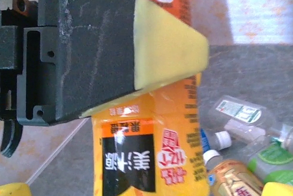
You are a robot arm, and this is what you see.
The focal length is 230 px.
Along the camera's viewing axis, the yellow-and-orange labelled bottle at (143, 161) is 11 cm out.
